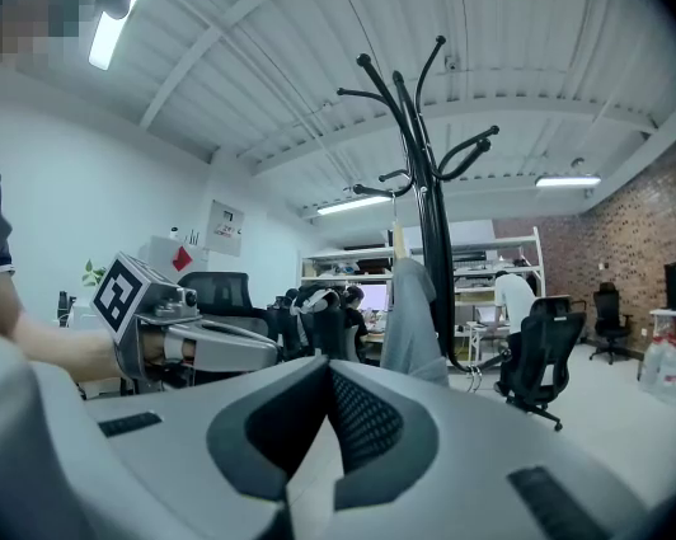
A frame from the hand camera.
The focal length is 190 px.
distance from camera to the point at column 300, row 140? approx. 75.6 inches
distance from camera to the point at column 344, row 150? approx. 83.0 inches
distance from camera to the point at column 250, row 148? approx. 76.5 inches
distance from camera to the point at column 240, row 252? approx. 85.3 inches
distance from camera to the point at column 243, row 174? approx. 85.7 inches
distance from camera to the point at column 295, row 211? approx. 134.6 inches
